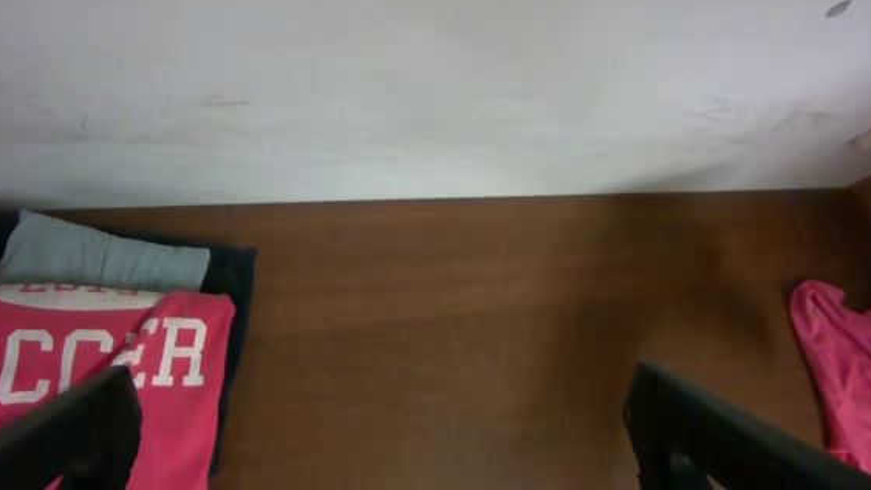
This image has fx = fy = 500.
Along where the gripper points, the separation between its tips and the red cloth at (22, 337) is 195 mm.
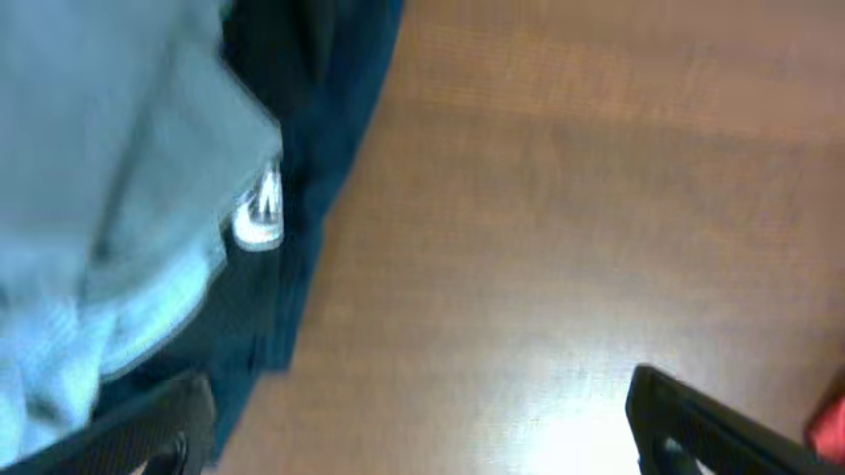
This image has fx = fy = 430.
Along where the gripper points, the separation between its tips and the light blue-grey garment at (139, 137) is 27 mm.
